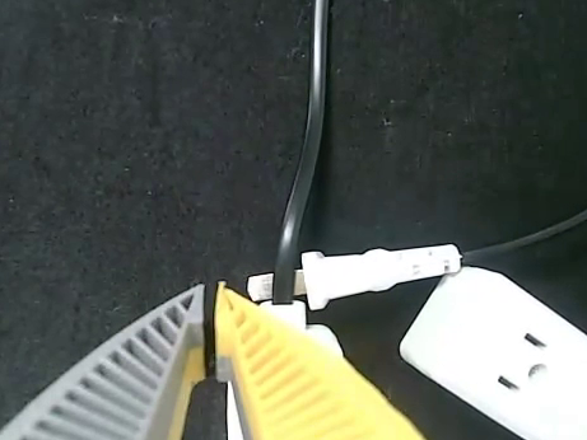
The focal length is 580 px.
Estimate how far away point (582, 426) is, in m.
0.138
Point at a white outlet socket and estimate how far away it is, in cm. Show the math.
Location: (515, 375)
Opposite edges: (489, 418), (558, 314)
Size in the image = √((558 - 489)² + (418 - 314)²) = 125 px
True size ≈ 2.9 cm
Distance = focal length · true size / size in the image = 580 · 2.9 / 125 = 13.5 cm
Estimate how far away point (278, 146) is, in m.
0.163
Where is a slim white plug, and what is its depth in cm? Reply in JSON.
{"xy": [380, 268], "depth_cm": 14.2}
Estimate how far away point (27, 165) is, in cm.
16.4
